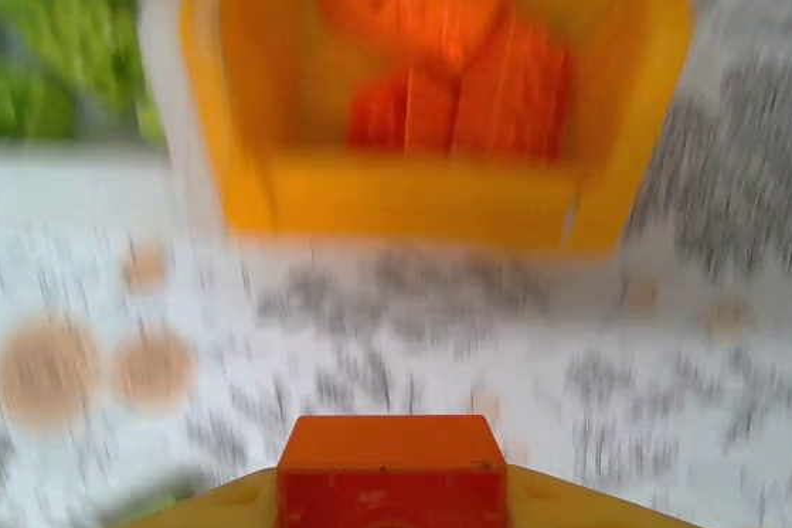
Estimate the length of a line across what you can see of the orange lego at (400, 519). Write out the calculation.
Real span ≈ 3.1 cm
Endpoints: (278, 519), (507, 519)
Span in pixels = 507 - 278 = 229 px
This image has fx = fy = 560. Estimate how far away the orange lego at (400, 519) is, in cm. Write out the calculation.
Depth = focal length × real span / span in pixels = 560 × 3.1 / 229 = 7.6 cm
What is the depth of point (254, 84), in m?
0.161
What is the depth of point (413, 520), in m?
0.075
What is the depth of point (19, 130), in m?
0.194
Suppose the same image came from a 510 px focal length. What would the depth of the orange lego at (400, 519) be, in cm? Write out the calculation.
Depth = focal length × real span / span in pixels = 510 × 3.1 / 229 = 6.9 cm
